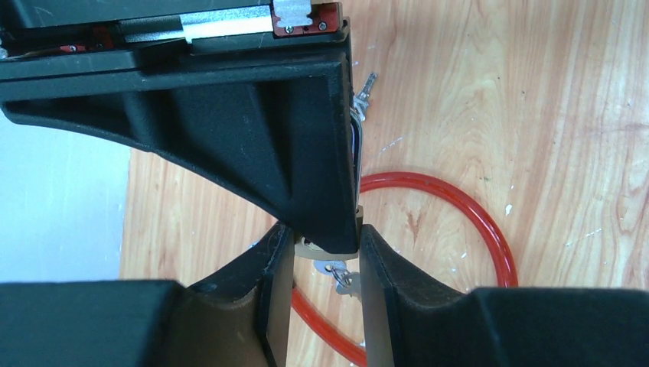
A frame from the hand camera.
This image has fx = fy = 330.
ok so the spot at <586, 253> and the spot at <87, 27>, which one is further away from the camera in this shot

Comparing the spot at <586, 253> with the spot at <87, 27>, the object at greater depth is the spot at <586, 253>.

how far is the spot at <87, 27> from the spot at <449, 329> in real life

As the crow flies, the spot at <449, 329> to the spot at <87, 27> is 11.2 cm.

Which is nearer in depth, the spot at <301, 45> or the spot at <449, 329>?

For the spot at <301, 45> versus the spot at <449, 329>, closer to the camera is the spot at <449, 329>.

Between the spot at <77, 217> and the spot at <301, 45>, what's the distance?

The 3D distance between the spot at <77, 217> and the spot at <301, 45> comes to 57.9 cm.

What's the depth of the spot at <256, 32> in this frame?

The camera depth at the spot at <256, 32> is 8.4 cm.

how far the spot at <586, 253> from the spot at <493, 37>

Between the spot at <586, 253> and the spot at <493, 37>, the distance is 16.0 cm.

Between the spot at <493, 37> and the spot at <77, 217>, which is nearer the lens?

Comparing the spot at <77, 217> and the spot at <493, 37>, the smaller distance from the camera belongs to the spot at <493, 37>.

